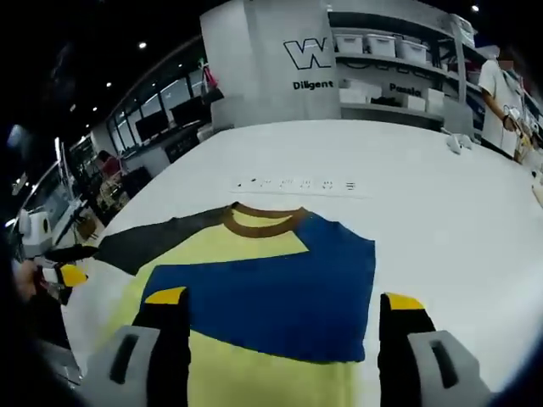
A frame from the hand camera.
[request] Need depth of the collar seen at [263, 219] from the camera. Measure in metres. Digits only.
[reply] 0.283
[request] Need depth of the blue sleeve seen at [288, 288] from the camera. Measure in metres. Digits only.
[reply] 0.185
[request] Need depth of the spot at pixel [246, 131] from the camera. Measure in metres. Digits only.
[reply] 0.819
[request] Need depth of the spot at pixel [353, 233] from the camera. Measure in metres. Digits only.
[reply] 0.228
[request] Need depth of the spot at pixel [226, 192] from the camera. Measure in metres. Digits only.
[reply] 0.378
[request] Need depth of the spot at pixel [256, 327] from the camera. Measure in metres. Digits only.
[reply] 0.154
